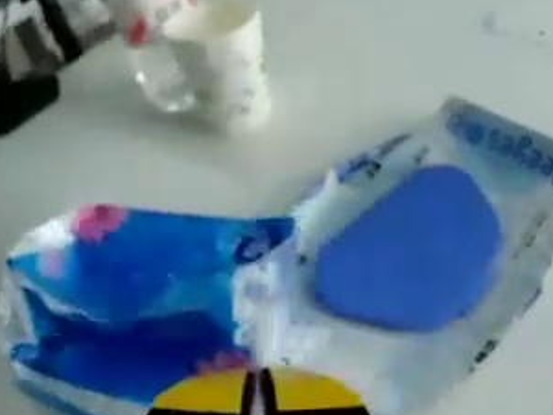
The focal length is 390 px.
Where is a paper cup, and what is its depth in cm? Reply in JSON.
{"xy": [216, 35], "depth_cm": 23.2}
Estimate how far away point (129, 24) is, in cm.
25.7
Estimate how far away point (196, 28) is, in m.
0.248
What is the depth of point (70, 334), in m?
0.152
